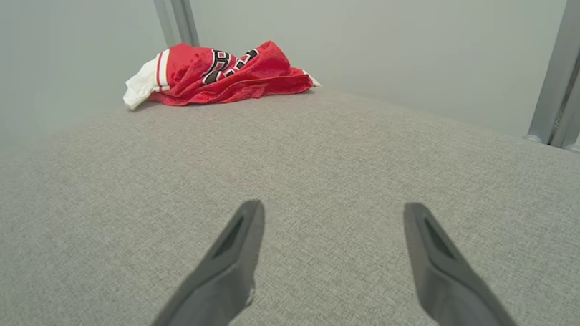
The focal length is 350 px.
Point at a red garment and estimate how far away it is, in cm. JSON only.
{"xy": [208, 79], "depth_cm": 47.3}
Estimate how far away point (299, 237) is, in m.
0.25
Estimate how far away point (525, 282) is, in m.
0.21
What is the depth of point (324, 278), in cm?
22.5
